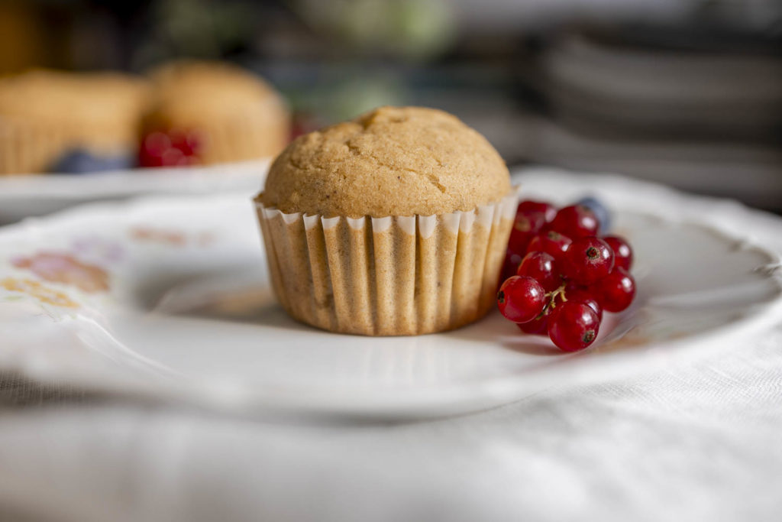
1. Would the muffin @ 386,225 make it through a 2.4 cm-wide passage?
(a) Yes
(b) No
b
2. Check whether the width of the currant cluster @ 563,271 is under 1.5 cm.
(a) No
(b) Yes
a
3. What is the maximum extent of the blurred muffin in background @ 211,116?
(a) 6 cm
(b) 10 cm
a
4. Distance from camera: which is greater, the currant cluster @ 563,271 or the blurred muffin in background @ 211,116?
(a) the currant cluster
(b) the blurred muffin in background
b
